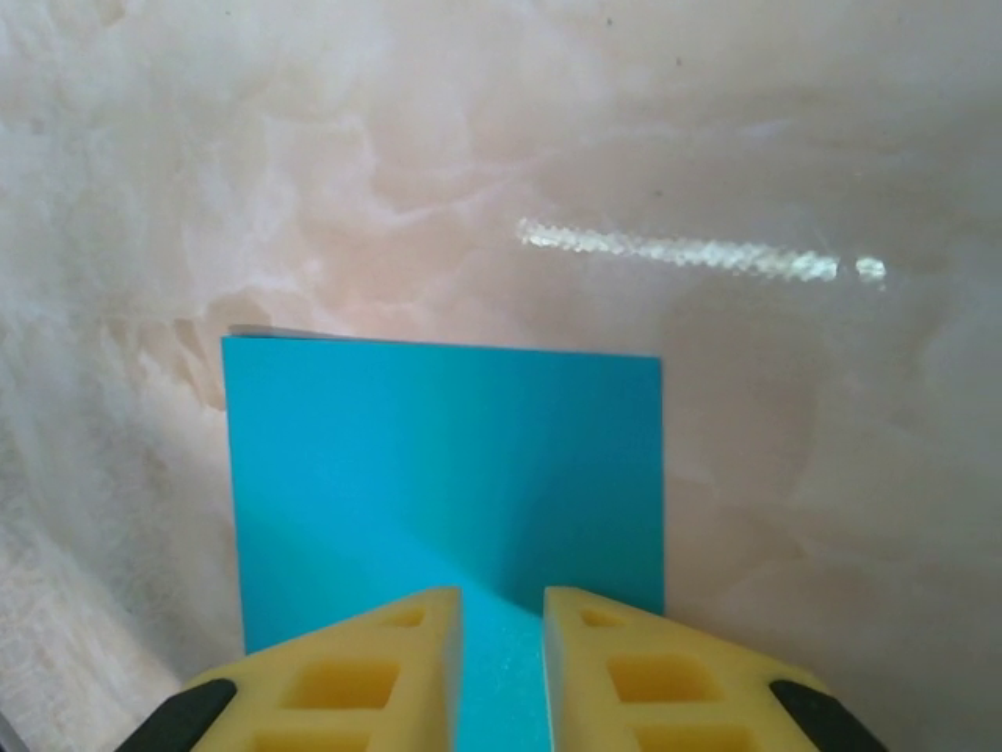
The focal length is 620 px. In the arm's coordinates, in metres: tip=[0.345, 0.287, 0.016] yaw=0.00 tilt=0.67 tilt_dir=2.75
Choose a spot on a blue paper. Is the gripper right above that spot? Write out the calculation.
Blue paper: pixel (401, 469)
Spot straight below the gripper: (526, 599)
Offset right in the picture ~ -0.026 m
Offset up in the picture ~ 0.017 m
Picture right, in the arm's axes = (cos(yaw), sin(yaw)) = (cos(0.00), sin(0.00)) = (1.000, 0.000)
Picture up, in the arm's axes = (-sin(yaw), cos(yaw)) = (0.000, 1.000)
Move = offset right * picture right + offset up * picture up = -0.026 * (1.000, 0.000) + 0.017 * (0.000, 1.000) = (-0.026, 0.017) m
New position = tip + move = (0.345, 0.287) + (-0.026, 0.017) = (0.319, 0.304) m
Distance to move = sqrt((-0.026)**2 + 0.017**2) = 0.031 m
Lined up (within 0.02 m)? 0.031 >= 0.02, so no
